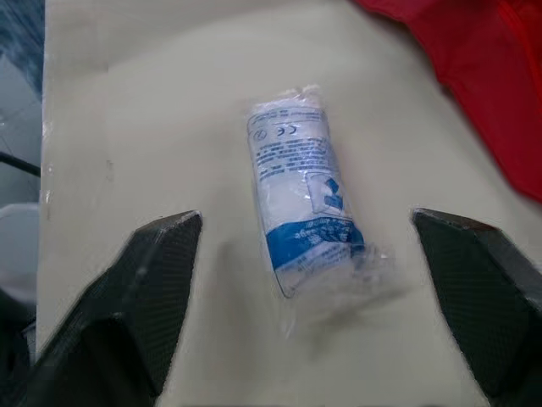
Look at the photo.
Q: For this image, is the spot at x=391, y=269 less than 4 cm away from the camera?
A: No
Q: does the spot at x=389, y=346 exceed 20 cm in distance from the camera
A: No
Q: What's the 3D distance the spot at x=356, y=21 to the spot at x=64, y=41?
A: About 15.8 cm
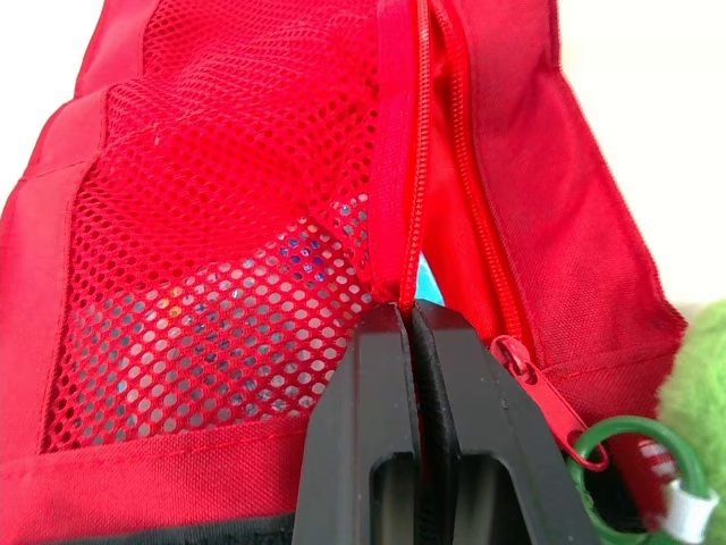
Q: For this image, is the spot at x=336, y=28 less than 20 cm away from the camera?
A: Yes
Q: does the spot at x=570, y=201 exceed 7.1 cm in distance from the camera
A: Yes
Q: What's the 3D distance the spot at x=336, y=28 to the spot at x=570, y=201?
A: About 8.2 cm
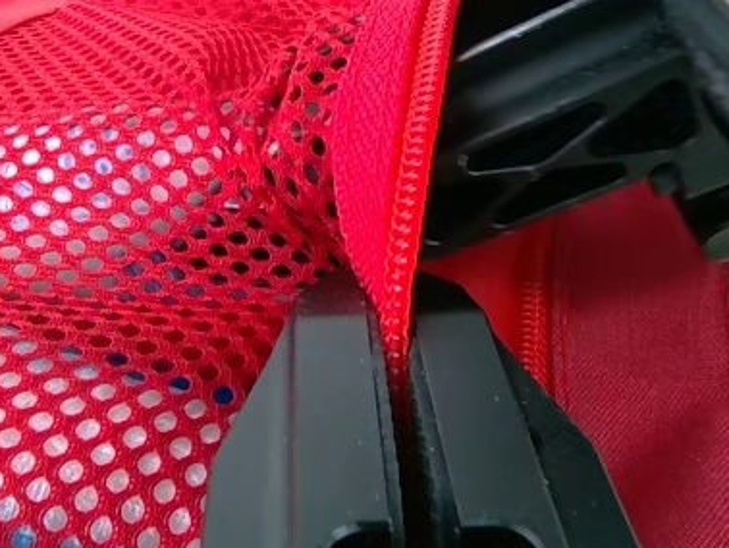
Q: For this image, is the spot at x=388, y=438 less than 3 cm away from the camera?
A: No
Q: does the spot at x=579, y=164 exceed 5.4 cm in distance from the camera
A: Yes
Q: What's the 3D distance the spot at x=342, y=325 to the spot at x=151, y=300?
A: About 4.3 cm
